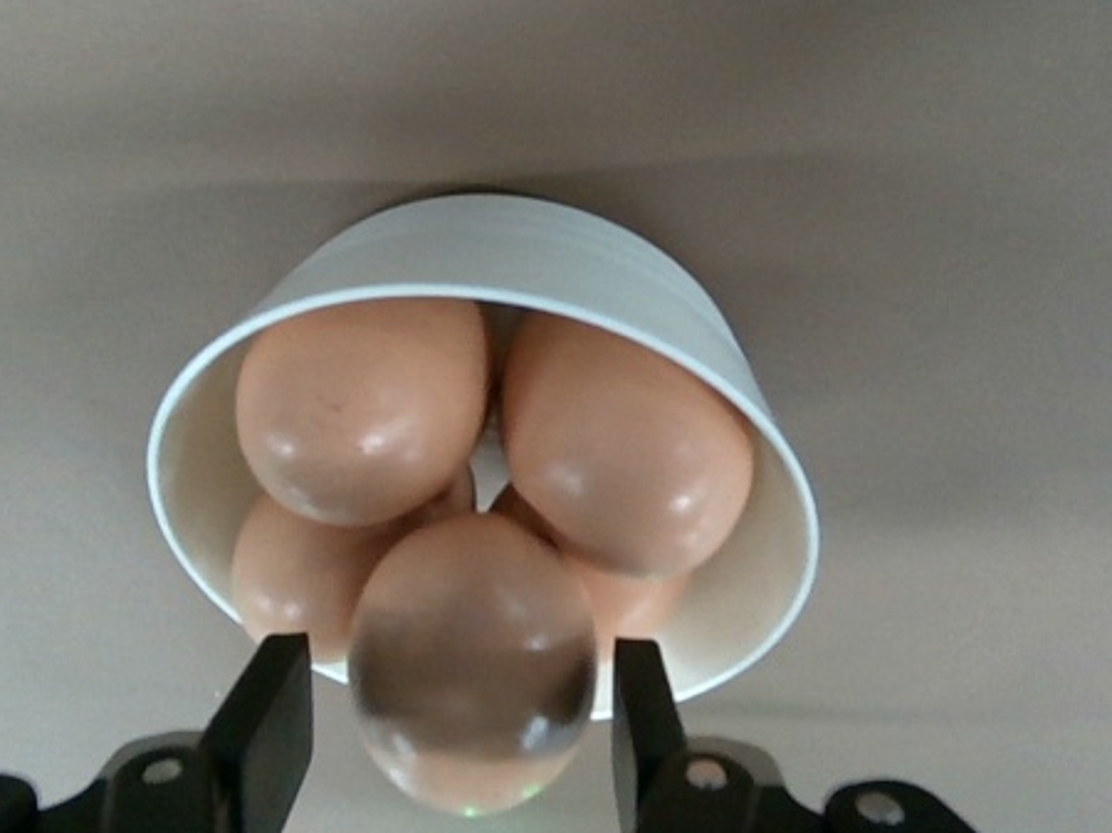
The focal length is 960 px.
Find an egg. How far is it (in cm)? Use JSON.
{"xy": [473, 663], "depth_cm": 14.2}
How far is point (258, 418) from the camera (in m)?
0.146
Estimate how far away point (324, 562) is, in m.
0.167
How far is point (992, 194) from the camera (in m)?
0.164
